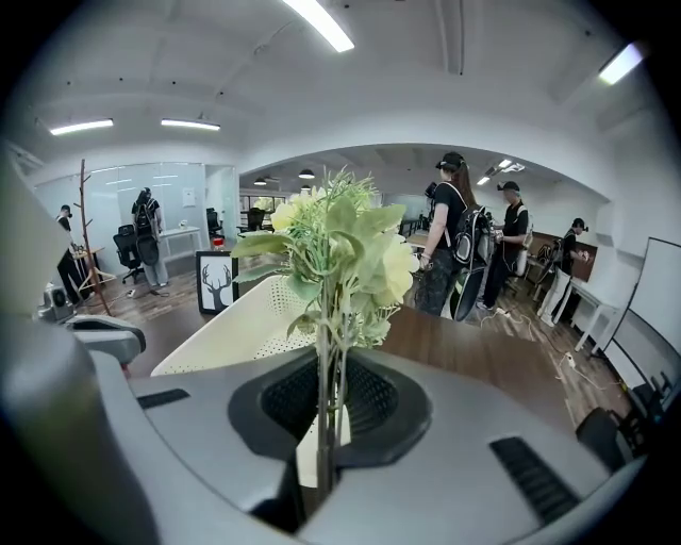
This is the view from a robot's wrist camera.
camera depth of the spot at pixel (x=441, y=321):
47.8 cm.
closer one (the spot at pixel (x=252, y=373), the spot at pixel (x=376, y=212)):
The spot at pixel (x=252, y=373).
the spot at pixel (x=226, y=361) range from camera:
24.6 cm.
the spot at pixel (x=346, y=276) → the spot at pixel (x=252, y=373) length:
7.7 cm.
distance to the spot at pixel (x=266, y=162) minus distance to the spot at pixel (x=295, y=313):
283.6 cm.
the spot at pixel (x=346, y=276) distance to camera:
10.8 cm.
